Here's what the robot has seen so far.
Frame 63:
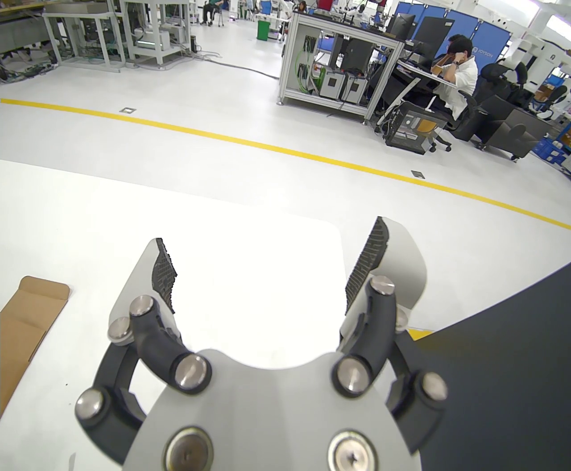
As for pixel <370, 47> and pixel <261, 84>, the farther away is pixel <261, 84>.
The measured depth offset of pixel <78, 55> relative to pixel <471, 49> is 0.9 m.
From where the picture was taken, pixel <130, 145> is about 1.7 m away.
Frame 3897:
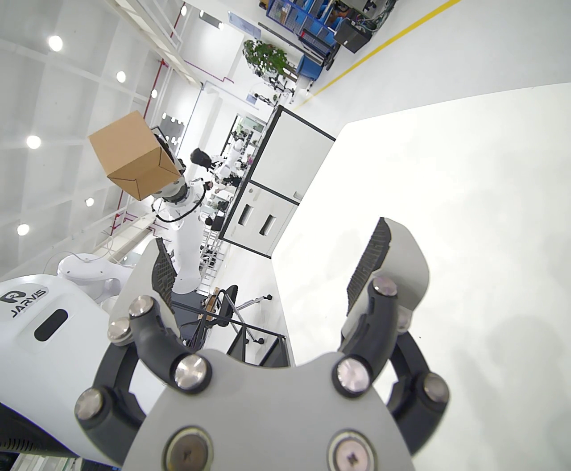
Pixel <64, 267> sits 0.5 m from the camera.
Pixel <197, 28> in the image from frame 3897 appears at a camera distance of 4.7 m.
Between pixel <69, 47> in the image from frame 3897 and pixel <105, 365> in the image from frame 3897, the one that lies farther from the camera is pixel <69, 47> in the image from frame 3897.
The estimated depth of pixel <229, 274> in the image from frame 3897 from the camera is 4.7 m.
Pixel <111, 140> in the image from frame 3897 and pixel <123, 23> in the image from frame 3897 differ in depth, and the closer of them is pixel <111, 140> in the image from frame 3897.
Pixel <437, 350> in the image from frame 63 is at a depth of 0.7 m.
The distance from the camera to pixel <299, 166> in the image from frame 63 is 1.8 m.
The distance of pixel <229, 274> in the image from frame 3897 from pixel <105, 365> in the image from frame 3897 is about 4.9 m.
